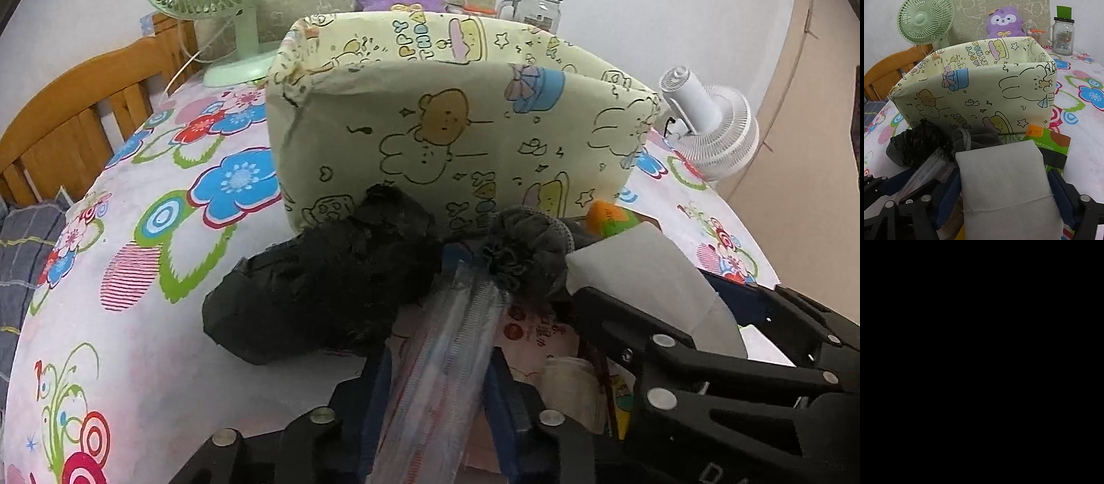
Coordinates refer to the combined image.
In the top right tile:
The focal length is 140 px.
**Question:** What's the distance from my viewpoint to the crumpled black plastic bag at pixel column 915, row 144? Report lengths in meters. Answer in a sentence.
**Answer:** From where the picture was taken, the crumpled black plastic bag at pixel column 915, row 144 is about 0.152 meters away.

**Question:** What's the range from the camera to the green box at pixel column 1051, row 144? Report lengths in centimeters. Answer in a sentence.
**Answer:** The range from the camera to the green box at pixel column 1051, row 144 is 12.9 centimeters.

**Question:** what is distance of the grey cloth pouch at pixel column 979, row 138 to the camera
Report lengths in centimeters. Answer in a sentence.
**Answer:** The distance between the lens and the grey cloth pouch at pixel column 979, row 138 is 13.6 centimeters.

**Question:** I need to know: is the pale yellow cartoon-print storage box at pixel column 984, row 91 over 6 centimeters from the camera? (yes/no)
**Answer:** Yes.

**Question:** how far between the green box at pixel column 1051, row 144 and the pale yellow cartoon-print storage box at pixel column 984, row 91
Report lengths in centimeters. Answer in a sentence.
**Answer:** The distance of the green box at pixel column 1051, row 144 from the pale yellow cartoon-print storage box at pixel column 984, row 91 is about 8.8 centimeters.

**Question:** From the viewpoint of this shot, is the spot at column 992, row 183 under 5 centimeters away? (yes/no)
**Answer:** No.

